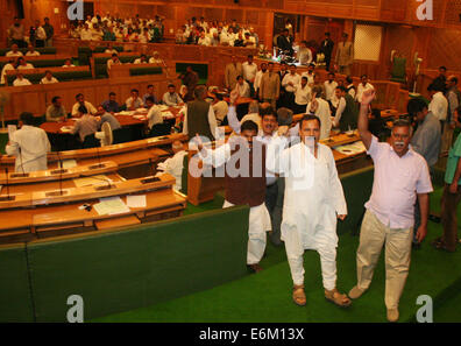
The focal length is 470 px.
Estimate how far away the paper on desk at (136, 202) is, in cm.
631.8
